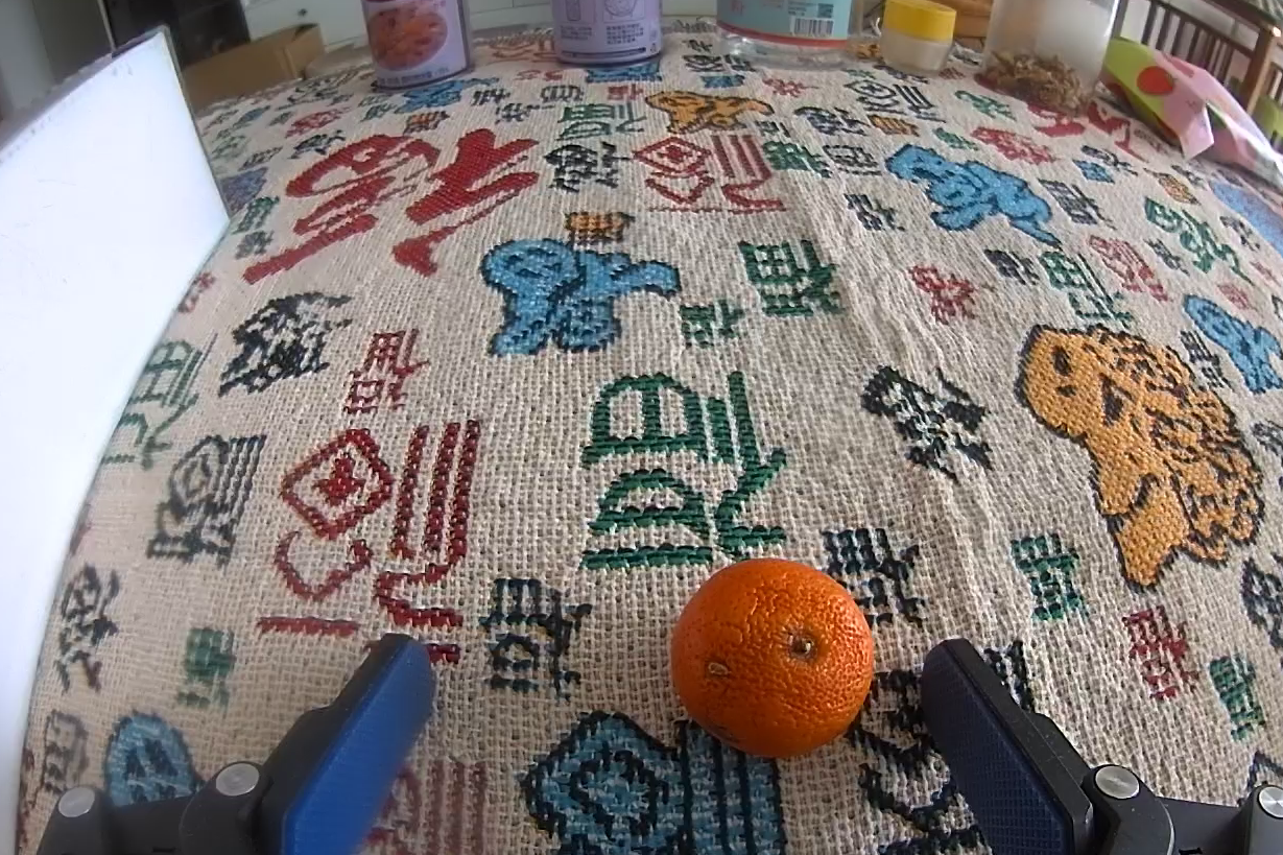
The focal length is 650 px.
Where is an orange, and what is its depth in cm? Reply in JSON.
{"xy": [771, 658], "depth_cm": 9.2}
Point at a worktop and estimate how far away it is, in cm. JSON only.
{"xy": [785, 363], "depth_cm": 16.2}
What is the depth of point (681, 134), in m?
0.247
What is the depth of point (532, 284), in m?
0.182
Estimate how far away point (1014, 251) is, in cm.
19.8
